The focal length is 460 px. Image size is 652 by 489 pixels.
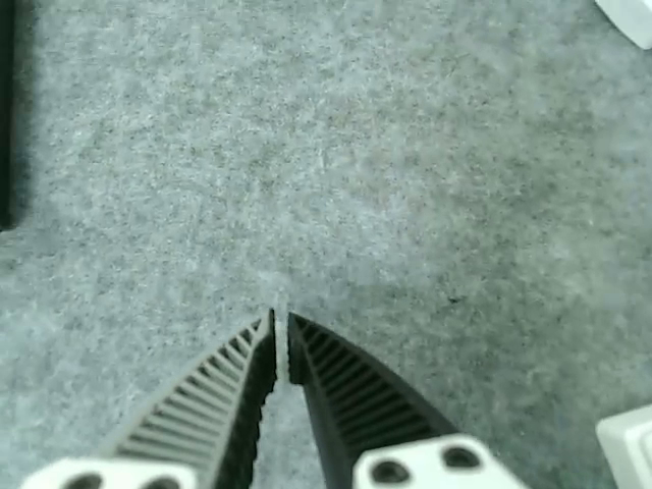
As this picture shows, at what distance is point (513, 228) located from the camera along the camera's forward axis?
17.7 cm

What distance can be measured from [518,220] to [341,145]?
0.075 metres

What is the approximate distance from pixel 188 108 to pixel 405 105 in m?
0.092

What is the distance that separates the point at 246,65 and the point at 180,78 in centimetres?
2.9

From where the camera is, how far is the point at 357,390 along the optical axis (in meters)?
0.089

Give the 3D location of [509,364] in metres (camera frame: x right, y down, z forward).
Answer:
(0.066, 0.042, 0.165)

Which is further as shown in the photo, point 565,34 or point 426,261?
point 565,34

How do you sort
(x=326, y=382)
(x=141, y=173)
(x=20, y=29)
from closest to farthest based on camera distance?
(x=326, y=382) < (x=141, y=173) < (x=20, y=29)

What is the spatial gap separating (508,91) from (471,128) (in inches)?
0.94

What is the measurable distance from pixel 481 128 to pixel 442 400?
0.108 meters

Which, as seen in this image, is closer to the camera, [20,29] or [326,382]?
[326,382]

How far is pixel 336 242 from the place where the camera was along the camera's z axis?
0.587 feet

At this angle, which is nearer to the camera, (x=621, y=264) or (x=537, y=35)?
(x=621, y=264)

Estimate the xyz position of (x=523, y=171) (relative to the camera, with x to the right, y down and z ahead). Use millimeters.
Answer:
(79, -29, 183)

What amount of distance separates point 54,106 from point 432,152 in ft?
0.534

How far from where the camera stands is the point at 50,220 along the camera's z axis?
0.187 metres

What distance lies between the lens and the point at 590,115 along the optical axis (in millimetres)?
188

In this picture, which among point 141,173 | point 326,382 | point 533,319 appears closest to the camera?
point 326,382

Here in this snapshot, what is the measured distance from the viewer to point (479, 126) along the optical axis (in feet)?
0.619

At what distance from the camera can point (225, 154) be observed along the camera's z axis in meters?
0.190

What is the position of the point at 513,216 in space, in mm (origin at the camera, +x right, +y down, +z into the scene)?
(73, -11, 178)

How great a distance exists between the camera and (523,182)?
0.182m

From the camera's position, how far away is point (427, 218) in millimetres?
180
